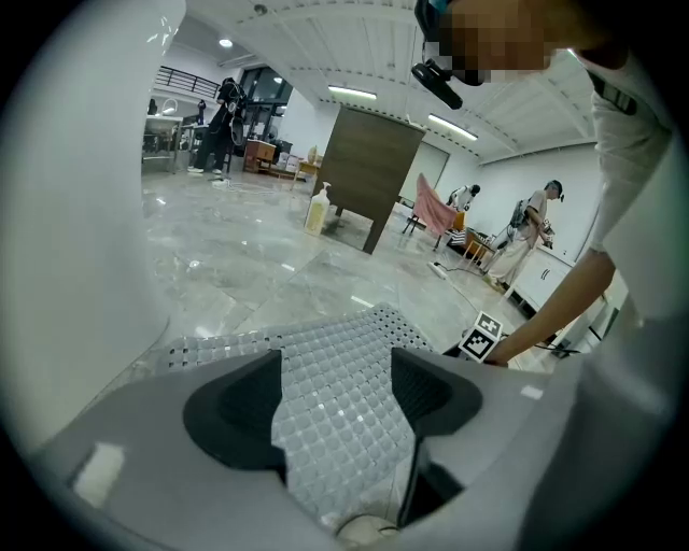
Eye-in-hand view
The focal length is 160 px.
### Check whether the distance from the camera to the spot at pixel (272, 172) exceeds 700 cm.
No.

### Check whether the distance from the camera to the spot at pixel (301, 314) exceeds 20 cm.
Yes.

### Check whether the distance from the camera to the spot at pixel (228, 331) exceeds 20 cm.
Yes.

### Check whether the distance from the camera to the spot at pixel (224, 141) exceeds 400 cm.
No.

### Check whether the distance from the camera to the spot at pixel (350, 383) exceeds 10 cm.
Yes.

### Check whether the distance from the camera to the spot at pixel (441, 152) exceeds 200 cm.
Yes.

